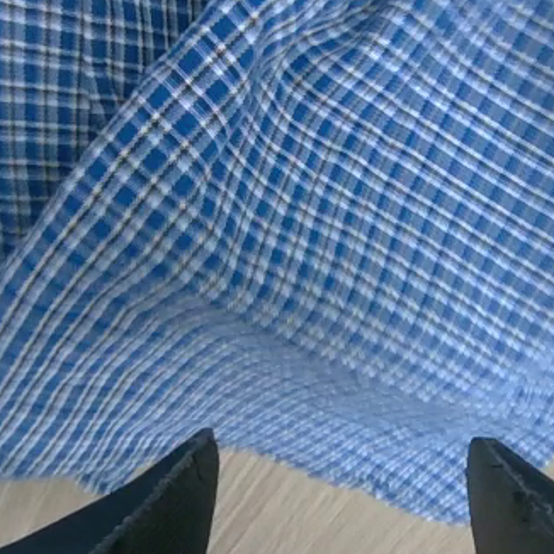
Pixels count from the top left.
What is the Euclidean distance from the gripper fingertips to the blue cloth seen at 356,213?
roughly 6.6 centimetres
